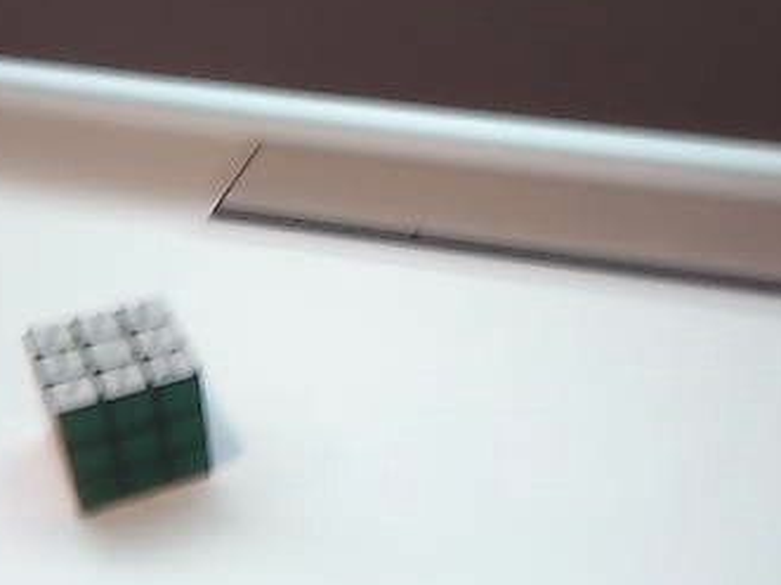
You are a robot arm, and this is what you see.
Need depth of the cube from the camera.
The depth of the cube is 41.5 cm.
Tell me if the cube would slide into a 10 cm opening without touching the sides.
Yep
